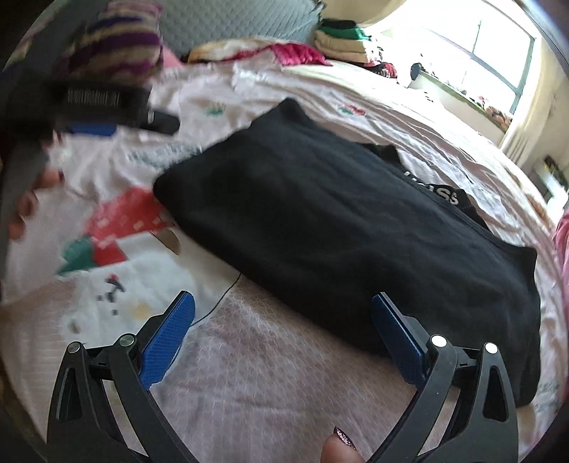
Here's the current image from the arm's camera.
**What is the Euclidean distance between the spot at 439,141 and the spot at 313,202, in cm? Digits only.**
46.1

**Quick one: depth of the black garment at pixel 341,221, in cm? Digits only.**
14.6

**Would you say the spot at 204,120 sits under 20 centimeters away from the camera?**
No.

